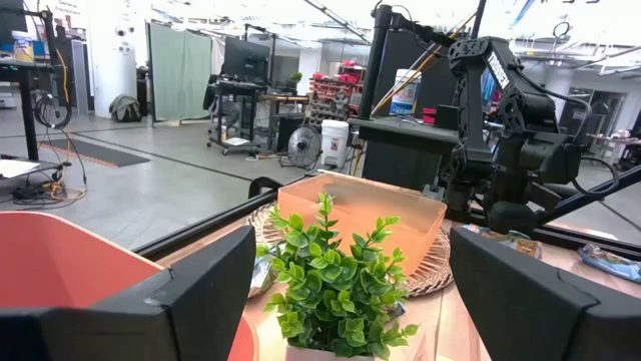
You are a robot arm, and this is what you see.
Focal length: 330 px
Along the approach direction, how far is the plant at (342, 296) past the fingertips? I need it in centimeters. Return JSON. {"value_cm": 8.1}
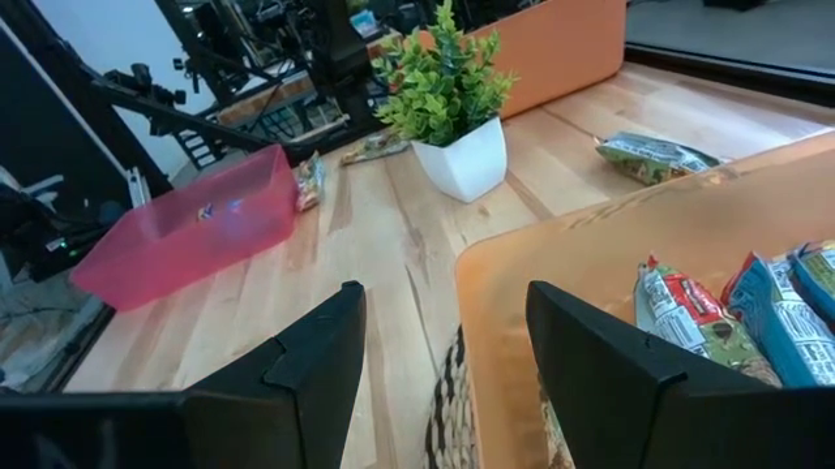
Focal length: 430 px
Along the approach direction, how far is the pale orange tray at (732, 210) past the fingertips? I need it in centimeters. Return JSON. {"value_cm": 11.1}
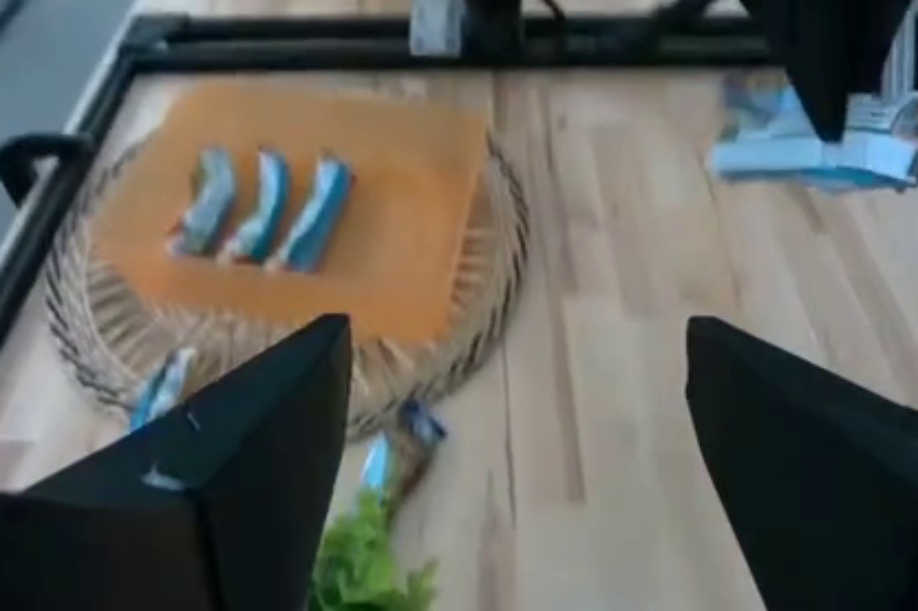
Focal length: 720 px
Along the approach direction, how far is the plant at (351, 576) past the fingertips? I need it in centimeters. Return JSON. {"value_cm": 12.1}
